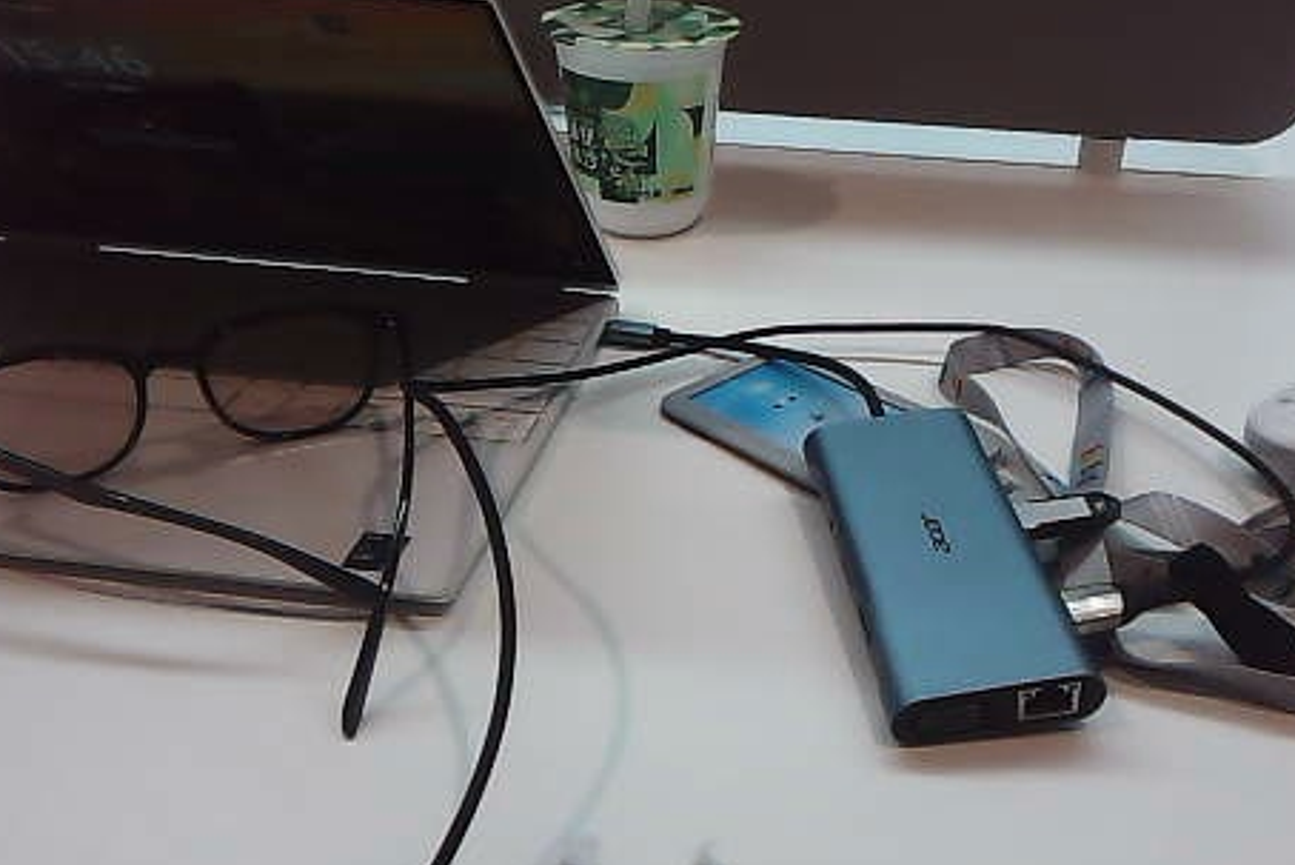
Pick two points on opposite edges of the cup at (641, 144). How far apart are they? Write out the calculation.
Actual size ≈ 9.5 cm
Endpoints: (641, 29), (641, 235)
Size in pixels = 235 − 29 = 206 px
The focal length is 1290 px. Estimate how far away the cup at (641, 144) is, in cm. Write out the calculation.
Distance = focal length × actual size / size in pixels = 1290 × 9.5 / 206 = 59.5 cm
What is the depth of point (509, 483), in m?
0.42
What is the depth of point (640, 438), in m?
0.46
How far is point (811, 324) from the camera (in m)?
0.53
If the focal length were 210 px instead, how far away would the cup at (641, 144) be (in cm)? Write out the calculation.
Distance = focal length × actual size / size in pixels = 210 × 9.5 / 206 = 9.7 cm
